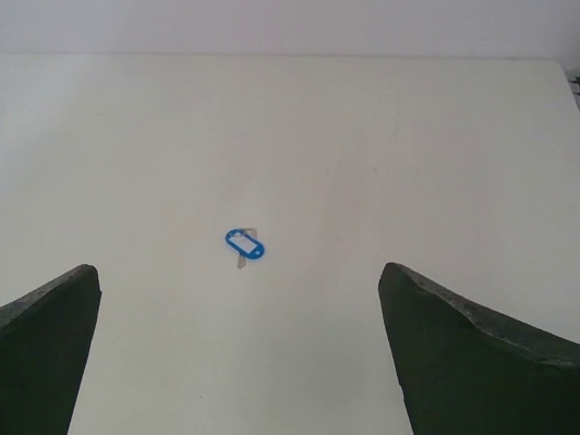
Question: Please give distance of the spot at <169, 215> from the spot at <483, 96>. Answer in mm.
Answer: 447 mm.

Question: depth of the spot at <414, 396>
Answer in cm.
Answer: 12.3 cm.

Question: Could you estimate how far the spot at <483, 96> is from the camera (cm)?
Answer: 65.7 cm.

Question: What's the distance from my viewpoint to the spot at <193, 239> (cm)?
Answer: 50.7 cm.

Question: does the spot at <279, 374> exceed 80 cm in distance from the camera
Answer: Nope.

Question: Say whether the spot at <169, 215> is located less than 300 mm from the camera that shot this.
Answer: Nope.

